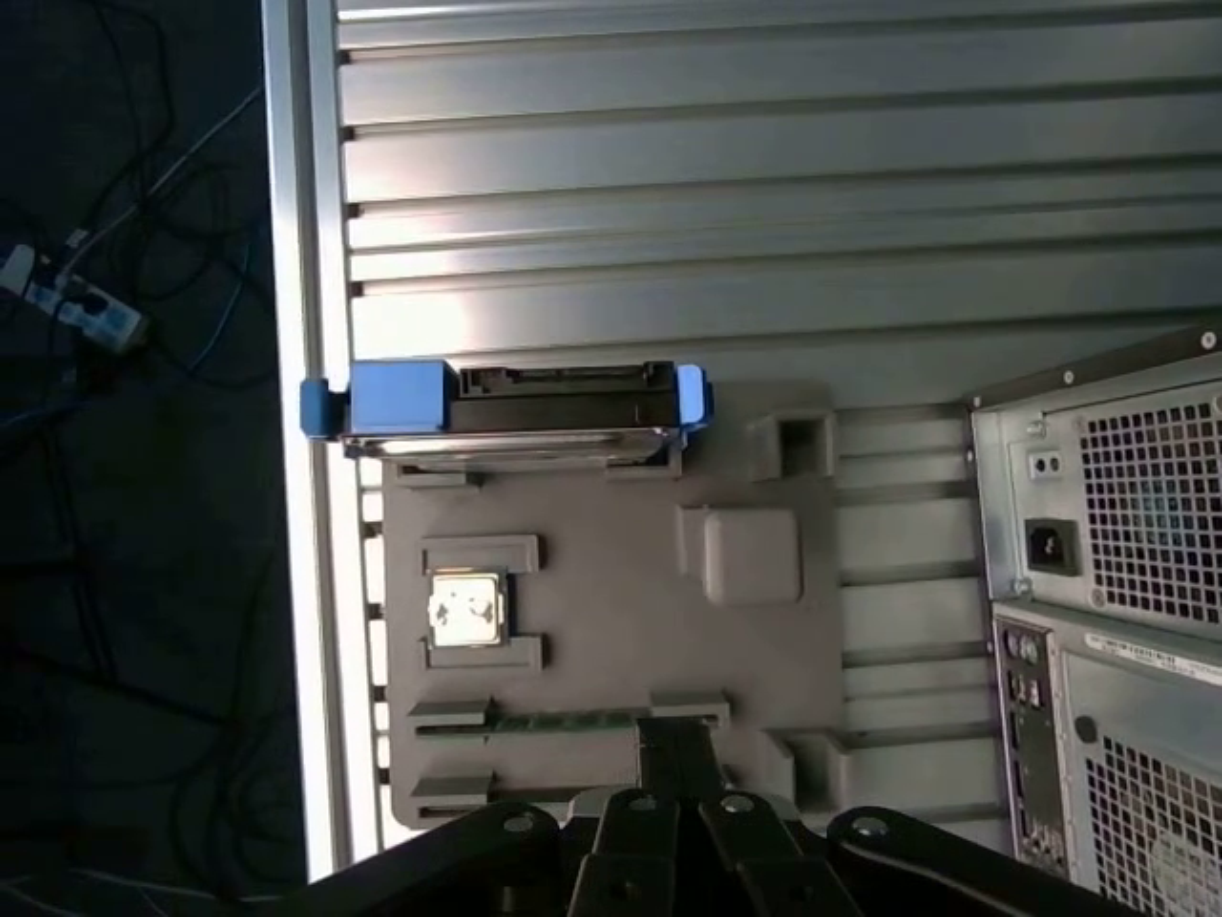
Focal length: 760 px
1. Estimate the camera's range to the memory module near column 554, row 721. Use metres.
0.351 m
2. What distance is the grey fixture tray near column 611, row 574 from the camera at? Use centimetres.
36.2 cm
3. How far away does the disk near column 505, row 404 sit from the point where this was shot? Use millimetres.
217 mm
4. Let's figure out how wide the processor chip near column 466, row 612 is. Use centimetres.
3.5 cm
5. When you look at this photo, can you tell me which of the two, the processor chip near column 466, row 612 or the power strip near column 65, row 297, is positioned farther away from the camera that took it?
the power strip
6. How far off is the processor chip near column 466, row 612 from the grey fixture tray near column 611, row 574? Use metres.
0.070 m
